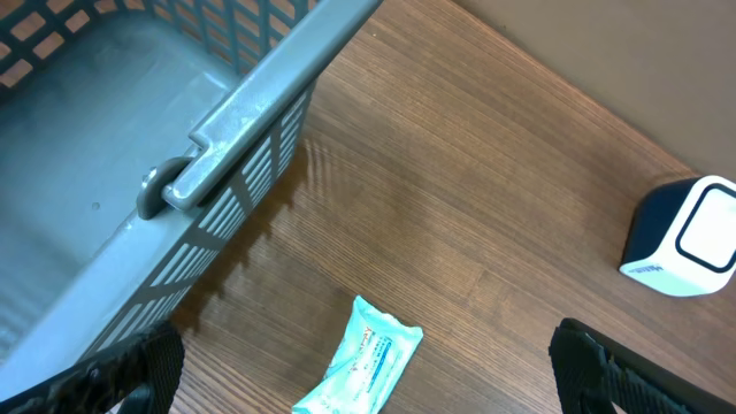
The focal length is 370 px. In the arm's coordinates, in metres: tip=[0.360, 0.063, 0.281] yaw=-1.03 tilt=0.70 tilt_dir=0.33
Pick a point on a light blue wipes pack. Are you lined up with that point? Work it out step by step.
Light blue wipes pack: at (376, 349)
Spot straight below the gripper: (315, 305)
Gap right in the picture ≈ 0.059 m
Gap up in the picture ≈ -0.039 m
Picture right, in the arm's axes = (cos(yaw), sin(yaw)) = (cos(-1.03), sin(-1.03)) = (0.515, -0.857)
Picture up, in the arm's axes = (-sin(yaw), cos(yaw)) = (0.857, 0.515)
Move = gap right × picture right + gap up × picture up = 0.059 × (0.515, -0.857) + (-0.039) × (0.857, 0.515) = (-0.003, -0.071) m
New position = tip + move = (0.360, 0.063) + (-0.003, -0.071) = (0.357, -0.008) m
Length of the move = √((-0.003)² + (-0.071)²) = 0.071 m
Lined up (within 0.02 m)? 0.071 ≥ 0.02, so no
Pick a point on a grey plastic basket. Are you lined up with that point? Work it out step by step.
Grey plastic basket: at (127, 86)
Spot straight below the gripper: (315, 305)
Gap right in the picture ≈ -0.192 m
Gap up in the picture ≈ 0.204 m
Picture right, in the arm's axes = (cos(yaw), sin(yaw)) = (cos(-1.03), sin(-1.03)) = (0.515, -0.857)
Picture up, in the arm's axes = (-sin(yaw), cos(yaw)) = (0.857, 0.515)
Move = gap right × picture right + gap up × picture up = -0.192 × (0.515, -0.857) + 0.204 × (0.857, 0.515) = (0.076, 0.270) m
New position = tip + move = (0.360, 0.063) + (0.076, 0.270) = (0.436, 0.333) m
Length of the move = √(0.076² + 0.270²) = 0.280 m
Lined up (within 0.02 m)? 0.280 ≥ 0.02, so no
